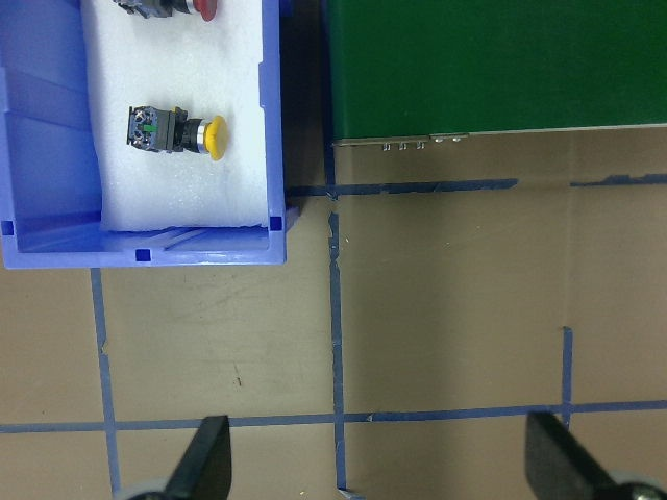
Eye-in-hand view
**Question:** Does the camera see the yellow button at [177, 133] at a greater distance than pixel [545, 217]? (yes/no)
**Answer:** No.

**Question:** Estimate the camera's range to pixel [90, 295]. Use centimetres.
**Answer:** Around 48.8 centimetres.

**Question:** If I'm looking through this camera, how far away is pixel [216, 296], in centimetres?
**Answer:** Around 49.0 centimetres.

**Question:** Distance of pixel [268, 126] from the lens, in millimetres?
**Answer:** Around 334 millimetres.

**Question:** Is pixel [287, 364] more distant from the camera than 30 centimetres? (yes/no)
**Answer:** Yes.

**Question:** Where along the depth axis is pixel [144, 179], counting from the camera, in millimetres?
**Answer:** Around 439 millimetres.

